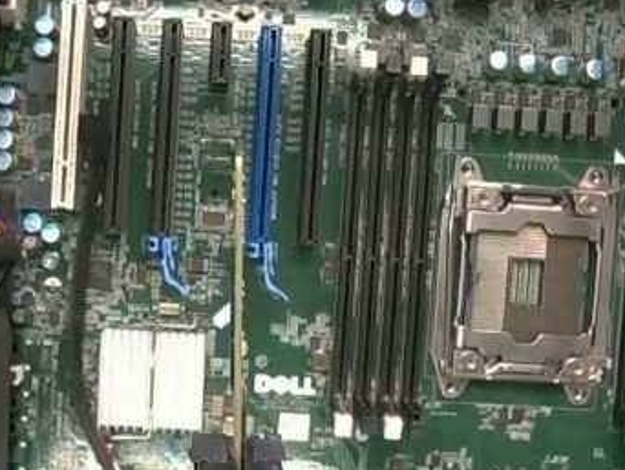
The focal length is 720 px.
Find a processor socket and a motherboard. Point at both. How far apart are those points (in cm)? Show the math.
Processor socket: pixel (527, 251), depth ≈ 30.8 cm
Motherboard: pixel (401, 127), depth ≈ 30.6 cm
Gap across the image ≈ 7.6 cm
Depth gap = 30.8 - 30.6 = 0.2 cm
Distance = sqrt(gap across the image^2 + depth gap^2) = sqrt(7.6^2 + 0.2^2) = 7.6 cm
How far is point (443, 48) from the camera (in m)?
0.31
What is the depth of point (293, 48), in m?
0.31
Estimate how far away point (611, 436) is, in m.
0.32
